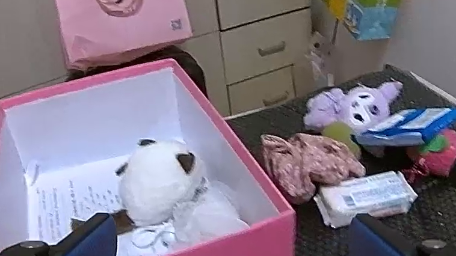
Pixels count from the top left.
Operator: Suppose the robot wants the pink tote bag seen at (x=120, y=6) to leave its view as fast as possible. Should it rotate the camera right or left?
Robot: right
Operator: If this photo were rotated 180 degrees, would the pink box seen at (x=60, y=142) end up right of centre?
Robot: yes
